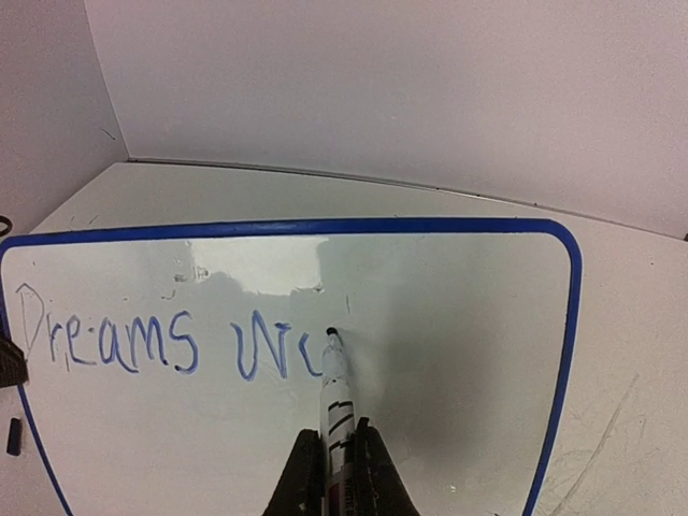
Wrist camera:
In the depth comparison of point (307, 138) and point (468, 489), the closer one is point (468, 489).
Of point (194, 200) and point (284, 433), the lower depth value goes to point (284, 433).
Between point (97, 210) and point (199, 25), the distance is 0.365 m.
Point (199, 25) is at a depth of 0.494 m.
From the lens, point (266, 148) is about 0.623 m away.
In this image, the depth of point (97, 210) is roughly 0.567 m.
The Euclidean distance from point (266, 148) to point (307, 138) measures 0.088 m.
